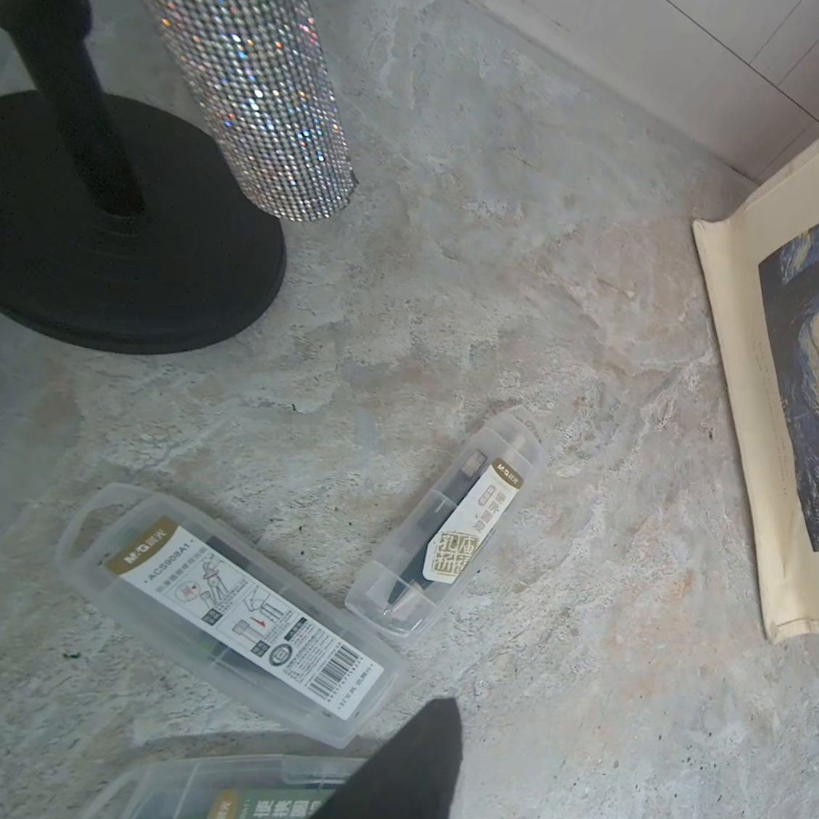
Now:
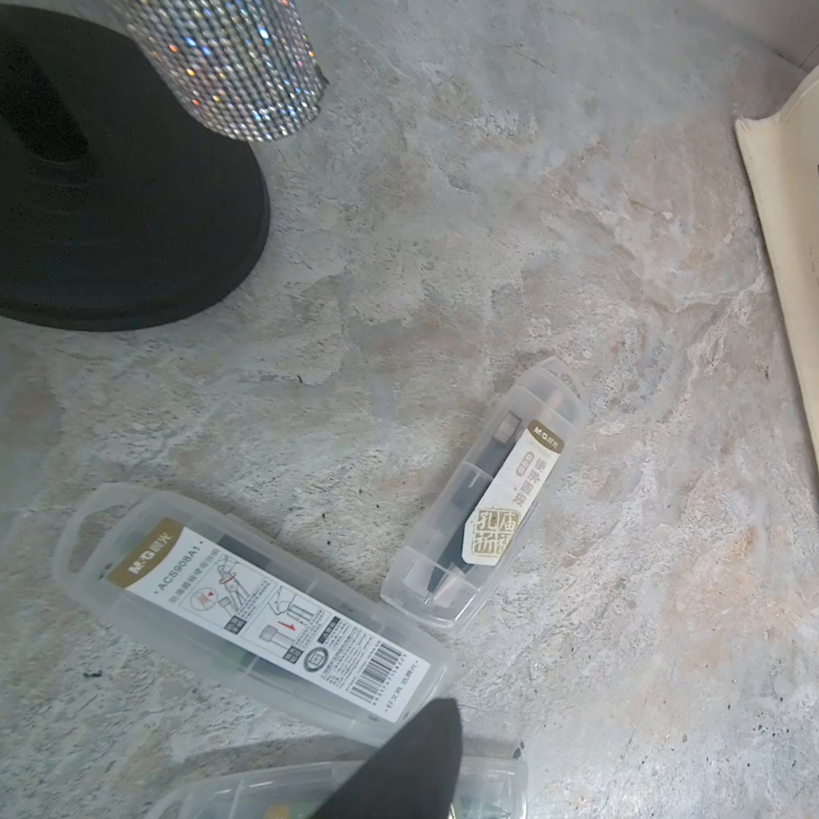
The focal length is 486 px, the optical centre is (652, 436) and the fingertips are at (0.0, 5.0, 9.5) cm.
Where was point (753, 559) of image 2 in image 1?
[690, 599]
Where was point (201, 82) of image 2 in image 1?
[265, 180]
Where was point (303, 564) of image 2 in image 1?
[278, 569]
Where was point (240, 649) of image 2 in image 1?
[214, 640]
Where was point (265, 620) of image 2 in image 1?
[239, 615]
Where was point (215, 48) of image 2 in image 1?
[280, 157]
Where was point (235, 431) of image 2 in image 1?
[230, 448]
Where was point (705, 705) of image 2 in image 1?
[637, 733]
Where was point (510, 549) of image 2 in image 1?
[467, 571]
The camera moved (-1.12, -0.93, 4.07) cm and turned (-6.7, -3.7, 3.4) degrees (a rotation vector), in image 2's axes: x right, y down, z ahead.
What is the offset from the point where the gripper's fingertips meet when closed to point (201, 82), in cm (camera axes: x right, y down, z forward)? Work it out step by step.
Match in image 1: (265, 180)
Lens distortion: small
Without the rotation = (265, 180) rotated by (6.7, 3.7, -3.4) degrees = (274, 142)
Parallax in x = 274 - 201 = 73 px
Pixels from centre = 274 - 652 = -378 px
Depth = (focal length * move right - pixels from centre * move ahead) / parallax = (486 * (-1.12) - (-378) * 4.07) / 73 = (-544.32 - (-1538.46)) / 73 = 994.14 / 73 = 13.6 cm
Right of the camera ~ -12.6 cm
Down from the camera ~ -9.3 cm
From the fingertips = (right, down, depth) - fingertips = (-12.6, -9.3, 13.6) - (0.0, 5.0, 9.5) = (-12.6, -14.3, 4.1) cm
If I closed now, would that point be between the fingertips? no
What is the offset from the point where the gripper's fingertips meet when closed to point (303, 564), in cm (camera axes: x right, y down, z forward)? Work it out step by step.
Match in image 1: (278, 569)
Lens distortion: small
Without the rotation = (278, 569) rotated by (6.7, 3.7, -3.4) degrees = (341, 524)
Parallax in y = 524 - 564 = -40 px
Pixels from centre = 524 - 436 = 88 px
Depth = (focal length * move down - pixels from centre * move ahead) / parallax = (486 * (-0.93) - 88 * 4.07) / (-40) = (-451.98 - 358.16) / (-40) = -810.14 / (-40) = 20.3 cm
Right of the camera ~ -14.6 cm
Down from the camera ~ 4.9 cm
From the fingertips = (right, down, depth) - fingertips = (-14.6, 4.9, 20.3) - (0.0, 5.0, 9.5) = (-14.6, -0.1, 10.8) cm
If I closed now, would that point be between the fingertips? no
